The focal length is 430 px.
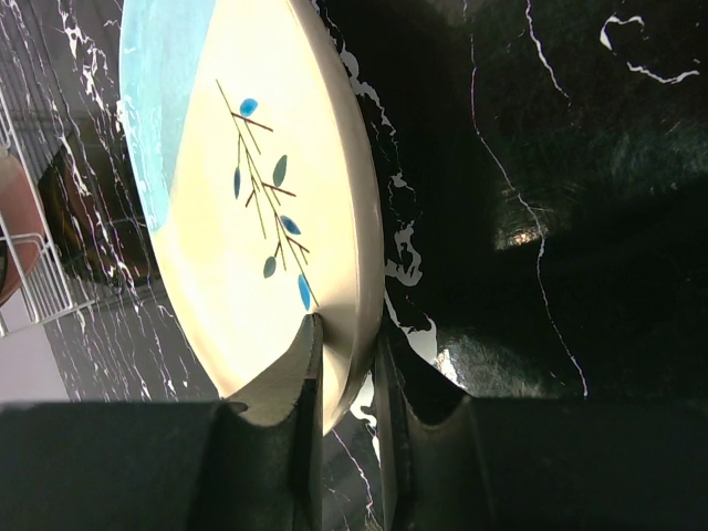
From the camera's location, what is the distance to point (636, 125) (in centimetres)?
9.9

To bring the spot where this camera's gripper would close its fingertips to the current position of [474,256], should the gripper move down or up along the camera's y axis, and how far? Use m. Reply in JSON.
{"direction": "up", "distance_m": 0.024}

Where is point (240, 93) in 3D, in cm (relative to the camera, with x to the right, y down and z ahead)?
(-4.8, -7.2, 17.5)

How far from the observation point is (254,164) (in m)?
0.182

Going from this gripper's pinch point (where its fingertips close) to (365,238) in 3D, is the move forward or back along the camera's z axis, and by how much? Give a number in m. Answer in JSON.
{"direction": "back", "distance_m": 0.034}

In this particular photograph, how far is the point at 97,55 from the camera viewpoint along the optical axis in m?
0.290

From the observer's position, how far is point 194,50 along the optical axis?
188 mm

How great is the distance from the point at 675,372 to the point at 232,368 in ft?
0.661

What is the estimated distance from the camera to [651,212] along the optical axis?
102 millimetres

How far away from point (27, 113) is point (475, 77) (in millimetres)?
503

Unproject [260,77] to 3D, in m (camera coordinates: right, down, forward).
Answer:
(-0.037, -0.072, 0.162)

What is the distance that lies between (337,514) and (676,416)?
22.8cm

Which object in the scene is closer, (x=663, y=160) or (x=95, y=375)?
(x=663, y=160)

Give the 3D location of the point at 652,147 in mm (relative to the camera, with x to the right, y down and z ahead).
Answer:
(68, -28, 99)

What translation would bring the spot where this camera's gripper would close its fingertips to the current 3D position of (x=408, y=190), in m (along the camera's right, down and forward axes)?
(0.019, -0.046, -0.002)

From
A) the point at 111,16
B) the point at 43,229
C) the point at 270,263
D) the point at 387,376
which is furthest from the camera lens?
the point at 43,229

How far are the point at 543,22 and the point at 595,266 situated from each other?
0.063 metres

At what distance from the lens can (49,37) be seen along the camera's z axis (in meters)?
0.344

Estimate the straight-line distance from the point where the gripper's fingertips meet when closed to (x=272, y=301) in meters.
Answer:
0.062

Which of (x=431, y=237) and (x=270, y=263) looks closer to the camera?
(x=431, y=237)

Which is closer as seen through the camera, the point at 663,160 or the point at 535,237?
the point at 663,160

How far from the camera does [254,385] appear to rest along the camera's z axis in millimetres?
88

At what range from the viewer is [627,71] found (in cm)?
9.8

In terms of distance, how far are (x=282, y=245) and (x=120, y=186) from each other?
0.676 ft

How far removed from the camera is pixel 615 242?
10.8 centimetres

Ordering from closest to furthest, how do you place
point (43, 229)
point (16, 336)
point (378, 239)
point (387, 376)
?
point (387, 376) < point (378, 239) < point (43, 229) < point (16, 336)

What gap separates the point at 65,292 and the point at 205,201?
39.5 cm
